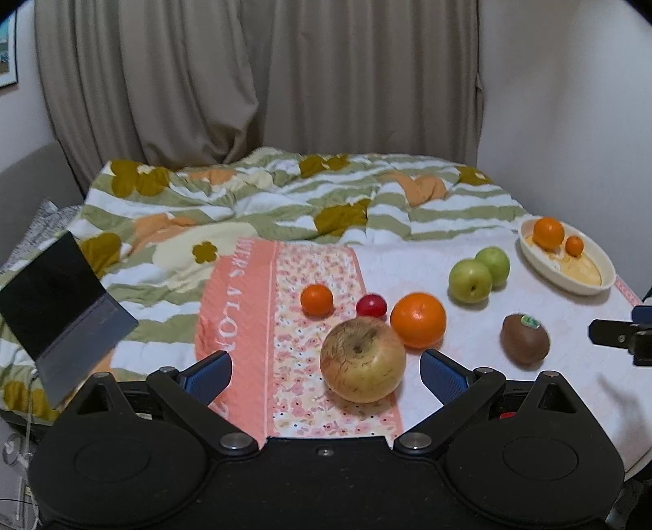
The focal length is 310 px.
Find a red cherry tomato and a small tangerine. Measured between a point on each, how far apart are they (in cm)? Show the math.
Red cherry tomato: at (371, 306), depth ~ 31.8 cm
Small tangerine: at (317, 300), depth ~ 32.6 cm
Gap across the image ~ 5.7 cm
Depth gap = 32.6 - 31.8 = 0.8 cm
Distance = sqrt(gap across the image**2 + depth gap**2) = sqrt(5.7**2 + 0.8**2) = 5.8 cm
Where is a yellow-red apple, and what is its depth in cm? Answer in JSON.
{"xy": [362, 360], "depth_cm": 22.6}
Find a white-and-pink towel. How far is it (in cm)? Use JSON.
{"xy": [457, 338], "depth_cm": 30.6}
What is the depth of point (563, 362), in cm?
26.6
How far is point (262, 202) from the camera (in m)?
0.917
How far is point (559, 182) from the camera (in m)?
0.860
